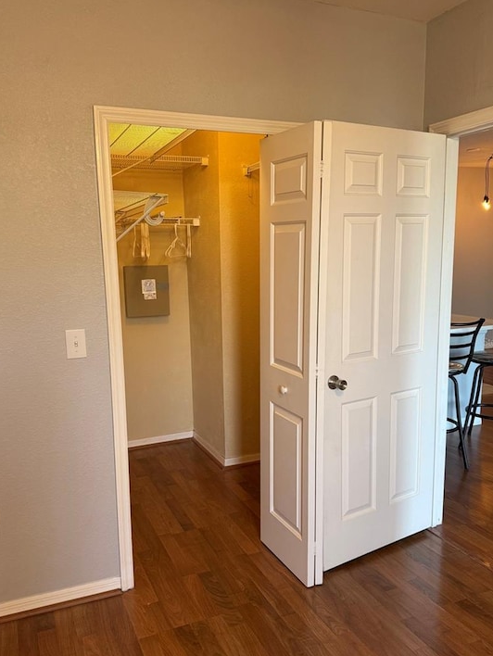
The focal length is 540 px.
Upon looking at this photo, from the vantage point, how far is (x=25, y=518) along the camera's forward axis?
2350 mm

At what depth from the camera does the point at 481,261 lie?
844 centimetres

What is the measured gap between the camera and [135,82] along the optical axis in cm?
231

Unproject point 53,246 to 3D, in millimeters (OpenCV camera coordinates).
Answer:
(-813, -344, 2270)

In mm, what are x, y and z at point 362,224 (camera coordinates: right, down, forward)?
(529, -470, 2500)

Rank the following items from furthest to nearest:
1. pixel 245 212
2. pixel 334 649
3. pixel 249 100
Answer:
pixel 245 212, pixel 249 100, pixel 334 649

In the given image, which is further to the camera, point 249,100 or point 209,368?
point 209,368

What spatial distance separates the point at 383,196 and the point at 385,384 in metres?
0.90

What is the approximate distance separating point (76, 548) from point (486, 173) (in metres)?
7.79

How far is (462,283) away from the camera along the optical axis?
8.31m

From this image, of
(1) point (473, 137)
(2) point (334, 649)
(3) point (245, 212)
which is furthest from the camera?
(1) point (473, 137)

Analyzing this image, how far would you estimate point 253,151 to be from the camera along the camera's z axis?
389 centimetres

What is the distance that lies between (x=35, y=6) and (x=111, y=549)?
234 centimetres

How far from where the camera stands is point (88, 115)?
2.25m

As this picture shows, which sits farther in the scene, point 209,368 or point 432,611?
point 209,368

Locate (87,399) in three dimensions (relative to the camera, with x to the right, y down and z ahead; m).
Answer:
(-0.71, 0.32, 2.40)

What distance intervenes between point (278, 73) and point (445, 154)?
93 centimetres

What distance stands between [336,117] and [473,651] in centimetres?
245

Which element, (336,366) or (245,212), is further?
(245,212)

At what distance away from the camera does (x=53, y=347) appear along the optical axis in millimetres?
2316

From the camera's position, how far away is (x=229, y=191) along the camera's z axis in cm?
382

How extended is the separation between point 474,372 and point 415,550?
2.30 metres

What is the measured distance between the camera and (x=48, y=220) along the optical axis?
2.25 m
